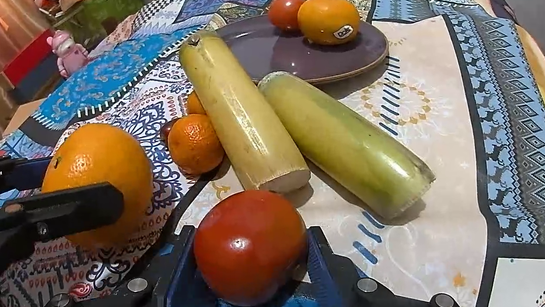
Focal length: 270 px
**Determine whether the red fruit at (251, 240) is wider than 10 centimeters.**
no

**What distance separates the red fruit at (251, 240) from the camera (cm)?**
Seen from the camera, the red fruit at (251, 240) lies at a depth of 9.2 centimeters.

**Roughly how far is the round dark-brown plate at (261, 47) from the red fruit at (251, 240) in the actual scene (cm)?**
The segment joining the round dark-brown plate at (261, 47) and the red fruit at (251, 240) has a length of 23.6 centimeters.

